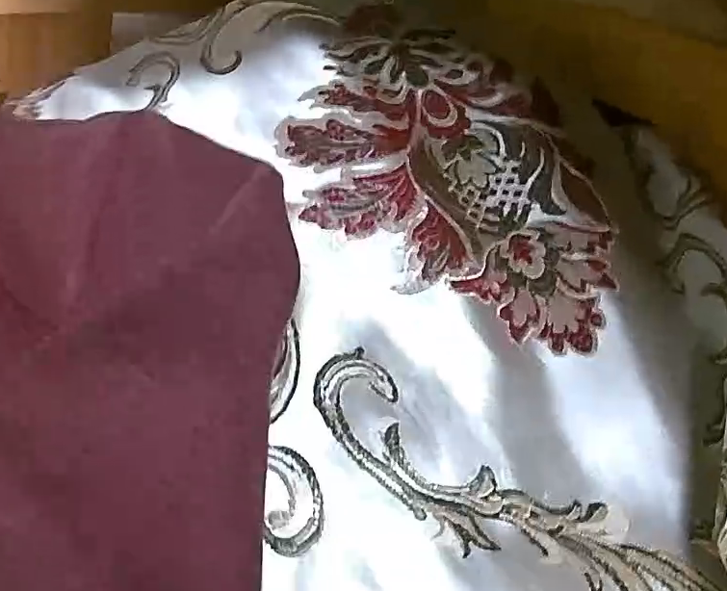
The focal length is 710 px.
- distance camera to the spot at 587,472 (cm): 22
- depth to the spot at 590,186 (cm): 31
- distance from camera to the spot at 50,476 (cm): 18
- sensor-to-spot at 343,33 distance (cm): 34
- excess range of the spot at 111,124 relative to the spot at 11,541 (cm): 15
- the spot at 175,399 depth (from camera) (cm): 19
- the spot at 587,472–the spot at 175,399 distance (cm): 13
